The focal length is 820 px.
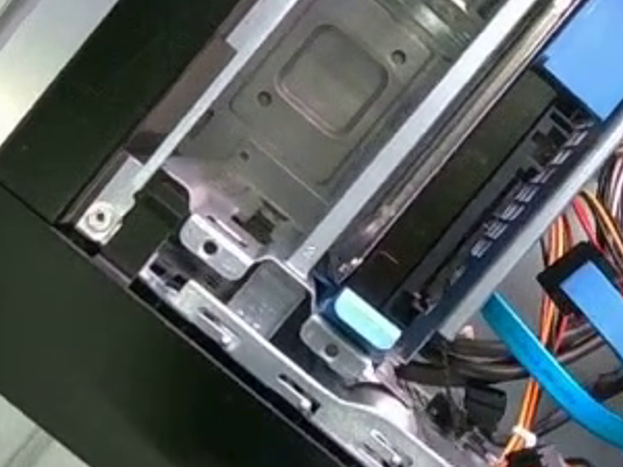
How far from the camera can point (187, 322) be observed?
0.179m

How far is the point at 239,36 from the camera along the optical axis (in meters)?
0.174

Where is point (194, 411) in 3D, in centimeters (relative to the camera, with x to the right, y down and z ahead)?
(-2.5, 3.8, 17.5)

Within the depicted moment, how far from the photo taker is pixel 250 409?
175 millimetres

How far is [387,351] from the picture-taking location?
0.186 m

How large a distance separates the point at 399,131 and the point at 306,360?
0.057 m

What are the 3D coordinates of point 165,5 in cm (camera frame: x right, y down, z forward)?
(-3.0, -4.6, 16.6)

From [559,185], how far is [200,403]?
0.322 ft

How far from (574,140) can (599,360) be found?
175mm

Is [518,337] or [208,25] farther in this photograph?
[518,337]

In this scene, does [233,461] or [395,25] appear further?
[395,25]

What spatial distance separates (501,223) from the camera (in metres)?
0.198

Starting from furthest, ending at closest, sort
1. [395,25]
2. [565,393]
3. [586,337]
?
[395,25] > [586,337] > [565,393]

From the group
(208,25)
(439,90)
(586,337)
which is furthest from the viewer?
(586,337)

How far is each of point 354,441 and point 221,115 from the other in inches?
7.49

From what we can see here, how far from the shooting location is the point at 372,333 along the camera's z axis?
0.183 meters

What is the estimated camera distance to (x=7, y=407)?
0.354 metres

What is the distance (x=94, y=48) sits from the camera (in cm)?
16.7

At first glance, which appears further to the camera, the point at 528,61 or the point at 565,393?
the point at 565,393

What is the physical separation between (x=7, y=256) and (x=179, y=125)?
0.148ft

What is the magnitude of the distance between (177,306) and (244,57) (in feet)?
0.180

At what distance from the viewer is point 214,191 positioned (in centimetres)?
22.4

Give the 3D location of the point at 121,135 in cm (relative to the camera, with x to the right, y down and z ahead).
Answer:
(-3.9, -2.0, 16.9)
